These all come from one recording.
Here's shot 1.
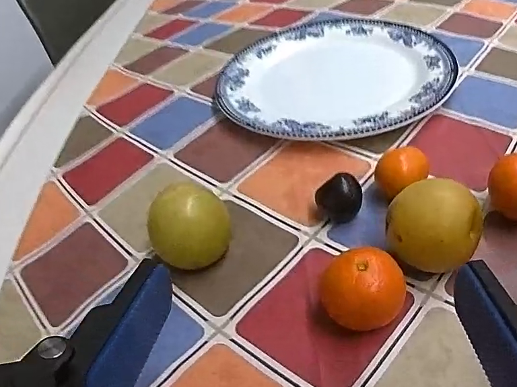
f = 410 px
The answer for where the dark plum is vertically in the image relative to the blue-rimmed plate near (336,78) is down.
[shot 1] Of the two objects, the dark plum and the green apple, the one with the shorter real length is the dark plum.
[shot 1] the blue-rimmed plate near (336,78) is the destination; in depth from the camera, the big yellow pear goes farther
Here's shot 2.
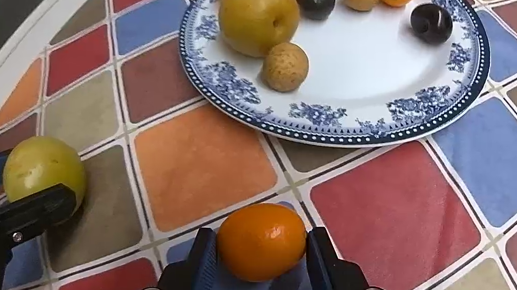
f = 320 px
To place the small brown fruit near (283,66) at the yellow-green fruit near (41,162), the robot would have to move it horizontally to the left in the image.
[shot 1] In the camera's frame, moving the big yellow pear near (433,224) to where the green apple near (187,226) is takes 12.2 centimeters to the left, 0.6 centimeters down and 2.6 centimeters forward.
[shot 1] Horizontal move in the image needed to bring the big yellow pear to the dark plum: left.
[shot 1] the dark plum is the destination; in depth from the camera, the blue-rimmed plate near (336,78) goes closer
